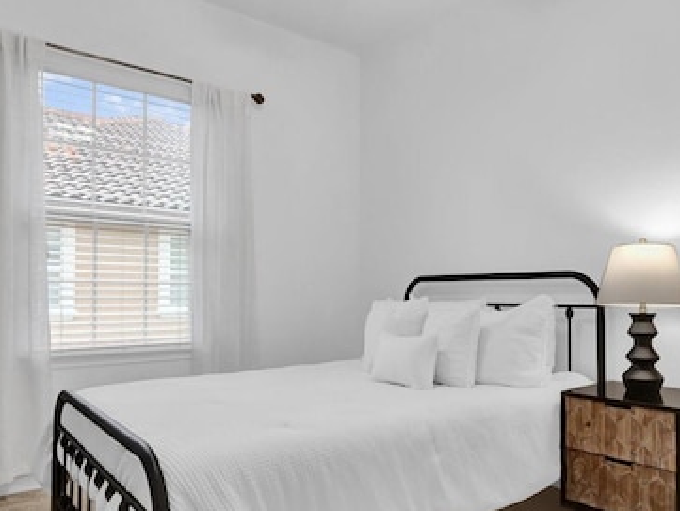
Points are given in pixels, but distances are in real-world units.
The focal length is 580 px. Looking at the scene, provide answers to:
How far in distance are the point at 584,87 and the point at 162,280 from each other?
2.69m

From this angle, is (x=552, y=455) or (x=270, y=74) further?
(x=270, y=74)

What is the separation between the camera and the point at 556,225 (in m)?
3.07

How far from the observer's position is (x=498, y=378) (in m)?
2.64

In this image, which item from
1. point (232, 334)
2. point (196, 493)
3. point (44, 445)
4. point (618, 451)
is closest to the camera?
point (196, 493)

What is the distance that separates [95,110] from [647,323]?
3.17 meters

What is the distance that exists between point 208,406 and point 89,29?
8.07ft

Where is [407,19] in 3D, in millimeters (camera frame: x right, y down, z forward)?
(483, -1604, 4060)

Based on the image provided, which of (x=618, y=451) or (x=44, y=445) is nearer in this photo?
(x=618, y=451)

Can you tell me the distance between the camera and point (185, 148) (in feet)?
12.7

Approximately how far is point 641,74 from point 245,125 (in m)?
2.43

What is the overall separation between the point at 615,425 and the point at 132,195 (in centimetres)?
294

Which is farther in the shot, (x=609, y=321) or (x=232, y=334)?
(x=232, y=334)

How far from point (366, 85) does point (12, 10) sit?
228cm

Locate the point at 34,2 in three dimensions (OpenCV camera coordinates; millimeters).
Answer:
(-1613, -1342, 3421)

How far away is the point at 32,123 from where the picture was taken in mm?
3298

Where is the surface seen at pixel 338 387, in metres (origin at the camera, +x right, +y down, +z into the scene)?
(0.00, 0.60, 2.62)

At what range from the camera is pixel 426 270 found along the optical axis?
3.91 m

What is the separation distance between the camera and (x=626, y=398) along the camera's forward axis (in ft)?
7.31

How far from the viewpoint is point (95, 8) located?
141 inches

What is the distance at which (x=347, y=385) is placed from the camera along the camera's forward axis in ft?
8.76

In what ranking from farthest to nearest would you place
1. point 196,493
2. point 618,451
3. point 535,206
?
point 535,206
point 618,451
point 196,493

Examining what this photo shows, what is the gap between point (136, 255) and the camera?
3658 mm
